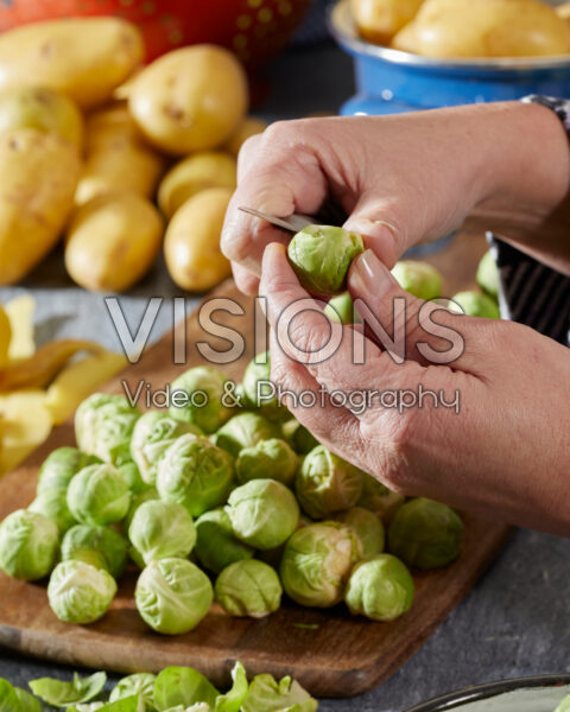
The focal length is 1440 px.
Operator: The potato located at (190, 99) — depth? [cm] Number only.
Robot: 90.0
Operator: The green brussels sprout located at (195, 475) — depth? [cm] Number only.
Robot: 59.3
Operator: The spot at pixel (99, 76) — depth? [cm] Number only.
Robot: 94.1
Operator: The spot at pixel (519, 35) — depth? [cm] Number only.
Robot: 78.5
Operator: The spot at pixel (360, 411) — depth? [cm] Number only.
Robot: 52.3
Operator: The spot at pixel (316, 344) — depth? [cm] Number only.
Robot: 51.5
